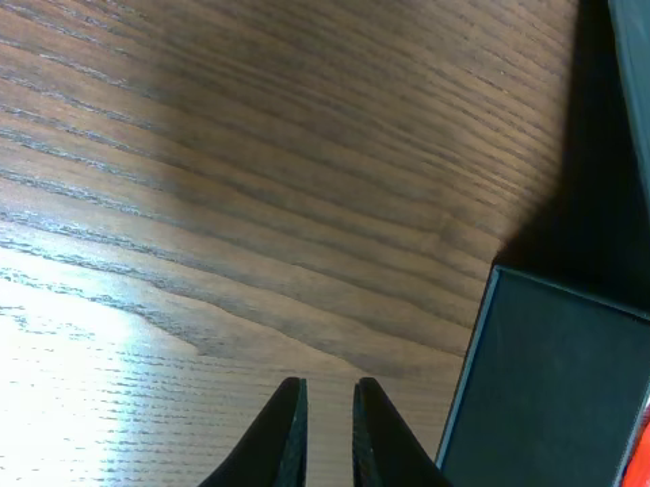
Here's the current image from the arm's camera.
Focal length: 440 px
Operator: From the viewpoint of this shot, is the surface at column 267, row 455 under 5 inches away? Answer yes or no.
Robot: yes
Operator: Can you tell me which is farther away, the surface at column 524, row 164 or the surface at column 309, row 250?
Robot: surface at column 524, row 164
Operator: From where this photo was taken, how far away is the surface at column 161, row 395? (Unit: inches) Number only.
Robot: 6.7
Operator: Tell me: the surface at column 14, row 83 or the surface at column 354, row 341, which is nearer the camera?
Robot: surface at column 14, row 83
Operator: Need depth of the surface at column 345, row 103 from the camera. (Unit: inches) Number only.
Robot: 6.8
